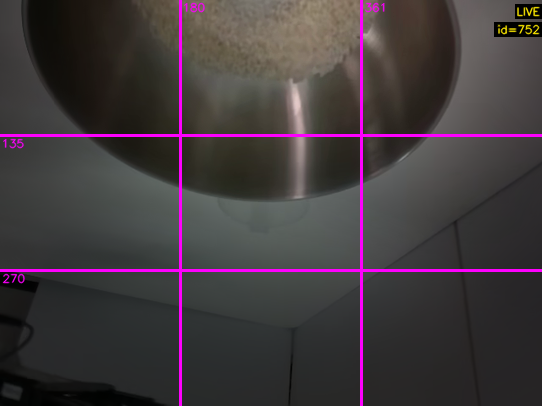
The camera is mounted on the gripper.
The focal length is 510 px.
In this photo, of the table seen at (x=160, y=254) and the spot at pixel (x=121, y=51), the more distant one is the table seen at (x=160, y=254).
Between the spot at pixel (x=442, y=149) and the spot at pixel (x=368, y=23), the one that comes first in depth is the spot at pixel (x=368, y=23).
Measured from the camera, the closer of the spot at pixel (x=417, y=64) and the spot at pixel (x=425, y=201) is the spot at pixel (x=417, y=64).
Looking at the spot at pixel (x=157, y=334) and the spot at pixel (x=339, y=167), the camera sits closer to the spot at pixel (x=339, y=167).
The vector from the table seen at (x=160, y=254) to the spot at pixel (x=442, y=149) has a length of 37 centimetres.
